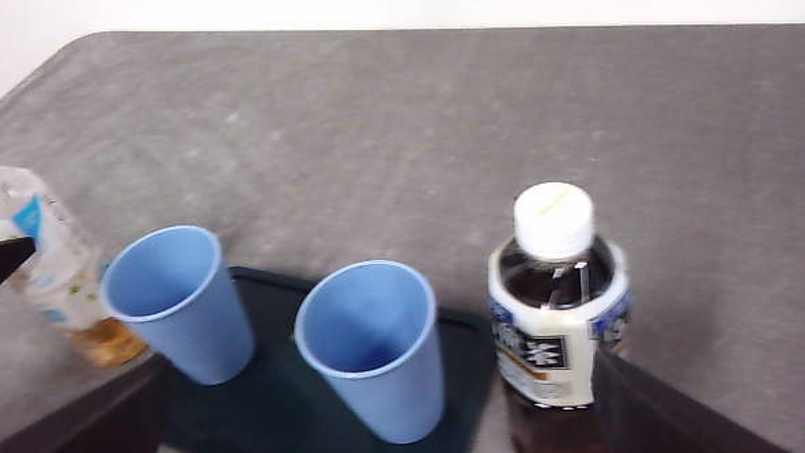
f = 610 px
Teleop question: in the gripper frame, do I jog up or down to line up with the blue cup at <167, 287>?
down

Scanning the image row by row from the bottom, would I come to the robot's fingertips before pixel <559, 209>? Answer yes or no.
yes

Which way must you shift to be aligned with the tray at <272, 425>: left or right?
left

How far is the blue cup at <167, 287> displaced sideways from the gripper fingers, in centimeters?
left: 16.0 centimeters

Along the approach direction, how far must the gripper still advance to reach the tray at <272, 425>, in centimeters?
approx. 25.0 centimeters

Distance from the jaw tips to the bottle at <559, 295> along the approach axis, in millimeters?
approx. 126 millimeters

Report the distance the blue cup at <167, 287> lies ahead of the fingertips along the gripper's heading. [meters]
approx. 0.307 meters

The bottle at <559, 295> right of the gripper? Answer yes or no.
yes

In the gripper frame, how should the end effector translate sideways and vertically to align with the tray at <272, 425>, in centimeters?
left: 7.8 centimeters, down: 21.7 centimeters

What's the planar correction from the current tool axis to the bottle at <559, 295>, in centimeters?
right: 7.4 centimeters, down: 4.9 centimeters

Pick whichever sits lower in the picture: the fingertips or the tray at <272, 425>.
the tray at <272, 425>

